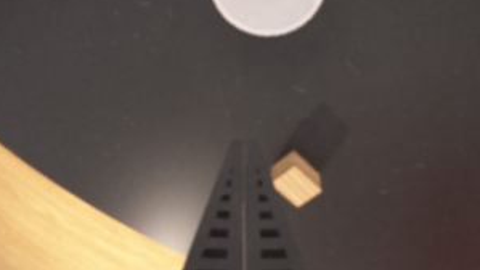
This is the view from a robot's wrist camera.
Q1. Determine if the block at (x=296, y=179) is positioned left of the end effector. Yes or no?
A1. No.

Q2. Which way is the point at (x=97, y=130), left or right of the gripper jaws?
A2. Left.

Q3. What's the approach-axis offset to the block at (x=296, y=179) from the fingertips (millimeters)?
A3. ~113 millimeters.

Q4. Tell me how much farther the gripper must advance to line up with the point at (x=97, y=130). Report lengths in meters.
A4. ~0.163 meters.

